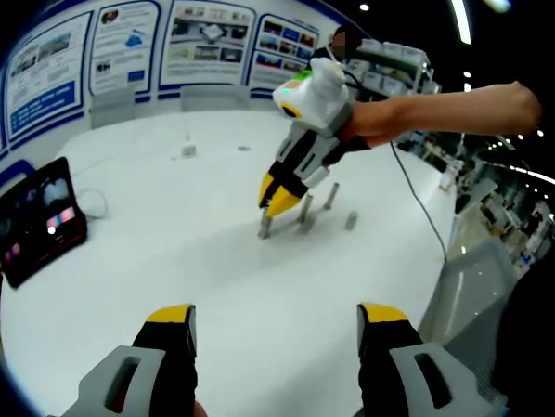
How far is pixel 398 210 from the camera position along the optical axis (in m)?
0.472

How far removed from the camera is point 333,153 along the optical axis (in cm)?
21.6

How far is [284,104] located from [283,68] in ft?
8.344

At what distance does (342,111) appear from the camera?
0.617 ft

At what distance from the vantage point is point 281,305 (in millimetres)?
214

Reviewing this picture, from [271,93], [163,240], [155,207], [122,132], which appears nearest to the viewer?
[163,240]

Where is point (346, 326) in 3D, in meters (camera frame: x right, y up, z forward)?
(0.087, -0.145, 0.202)

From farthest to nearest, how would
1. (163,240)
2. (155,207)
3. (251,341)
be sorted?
(155,207)
(163,240)
(251,341)

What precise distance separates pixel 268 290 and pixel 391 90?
9.003 feet

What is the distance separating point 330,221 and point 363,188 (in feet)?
0.732

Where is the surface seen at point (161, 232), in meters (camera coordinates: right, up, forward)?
(-0.173, -0.035, 0.258)

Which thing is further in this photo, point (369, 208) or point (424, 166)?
point (424, 166)

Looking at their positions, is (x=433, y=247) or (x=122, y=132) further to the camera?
(x=122, y=132)

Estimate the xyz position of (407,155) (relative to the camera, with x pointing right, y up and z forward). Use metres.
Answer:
(1.015, 0.418, 1.253)

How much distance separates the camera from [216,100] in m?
0.952

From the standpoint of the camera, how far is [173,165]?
16.26 inches

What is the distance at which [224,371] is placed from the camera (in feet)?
0.452

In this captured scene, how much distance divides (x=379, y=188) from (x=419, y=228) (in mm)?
178

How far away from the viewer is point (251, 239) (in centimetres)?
29.0

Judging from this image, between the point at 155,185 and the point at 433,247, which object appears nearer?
the point at 155,185

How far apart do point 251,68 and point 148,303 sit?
2446mm

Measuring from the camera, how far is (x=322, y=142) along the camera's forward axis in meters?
0.215

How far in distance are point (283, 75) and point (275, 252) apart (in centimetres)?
260.9
